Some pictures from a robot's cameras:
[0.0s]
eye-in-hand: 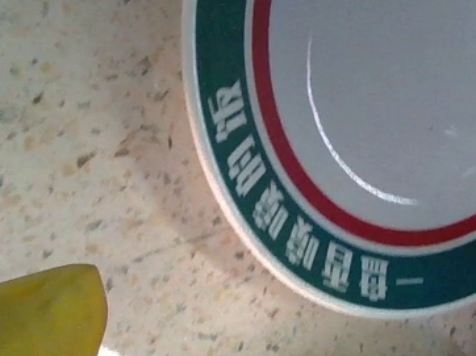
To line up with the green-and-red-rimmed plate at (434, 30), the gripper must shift right.
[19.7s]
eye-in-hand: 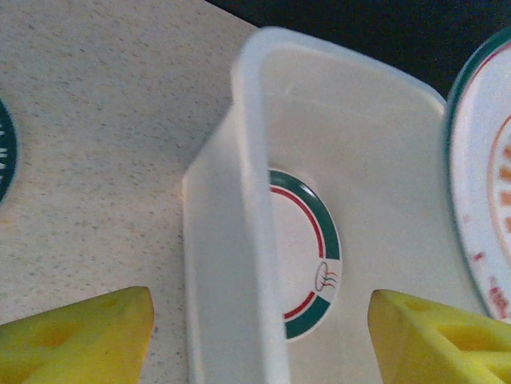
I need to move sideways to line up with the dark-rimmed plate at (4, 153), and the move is 20.2 cm to the left.
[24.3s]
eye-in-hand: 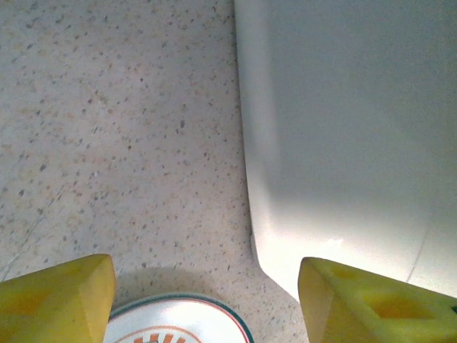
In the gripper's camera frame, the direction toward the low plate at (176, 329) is down.
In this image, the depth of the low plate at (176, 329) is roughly 23.5 cm.
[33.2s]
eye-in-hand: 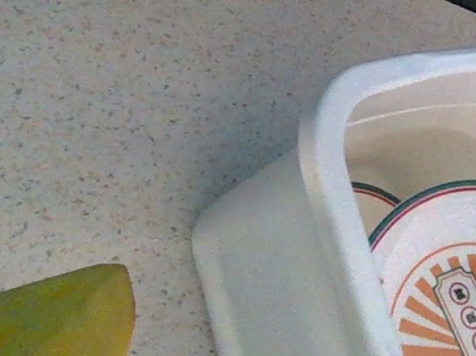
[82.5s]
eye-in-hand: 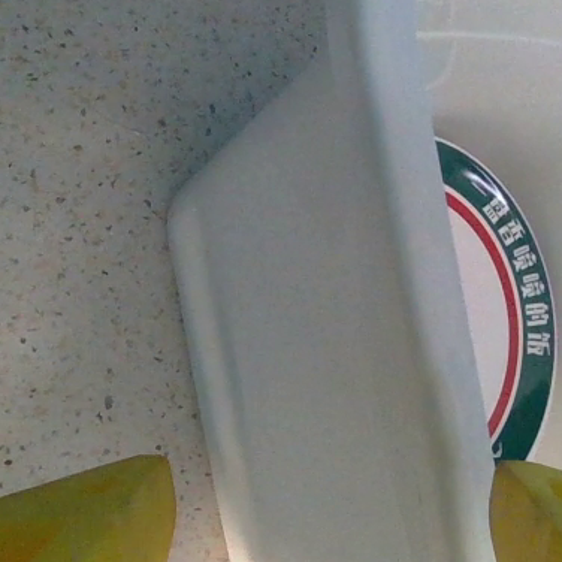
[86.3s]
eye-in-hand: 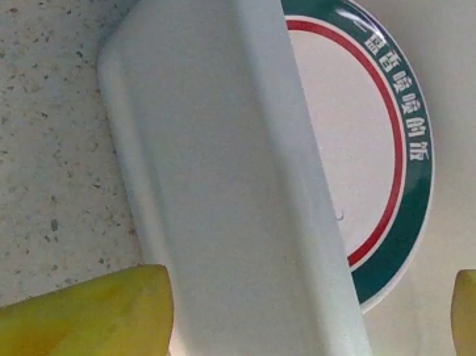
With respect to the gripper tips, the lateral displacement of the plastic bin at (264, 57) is 1.1 cm to the left.
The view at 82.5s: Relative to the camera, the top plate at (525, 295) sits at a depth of 30.3 cm.
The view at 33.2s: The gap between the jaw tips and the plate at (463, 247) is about 20.9 cm.
